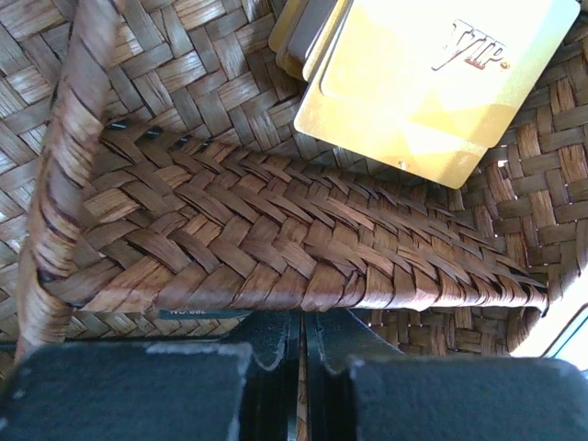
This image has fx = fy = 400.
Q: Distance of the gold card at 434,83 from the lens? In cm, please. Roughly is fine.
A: 13 centimeters
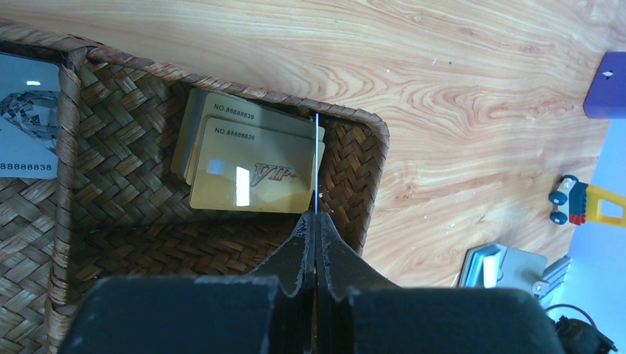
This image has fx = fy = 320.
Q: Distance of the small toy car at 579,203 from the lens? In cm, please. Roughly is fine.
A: 60 centimeters
